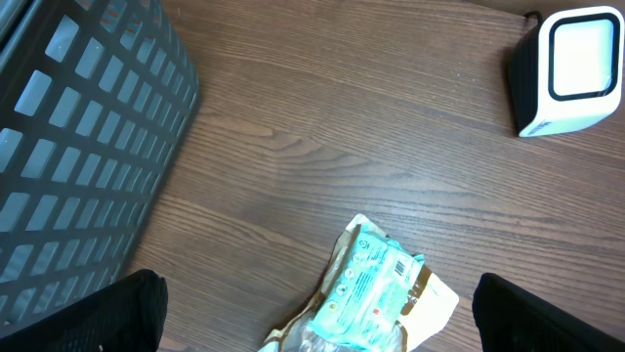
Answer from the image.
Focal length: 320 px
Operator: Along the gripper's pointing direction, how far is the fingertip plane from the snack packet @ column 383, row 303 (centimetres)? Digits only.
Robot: 16.9
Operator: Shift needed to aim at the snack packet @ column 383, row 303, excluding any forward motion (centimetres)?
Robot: right 7.3, down 19.3
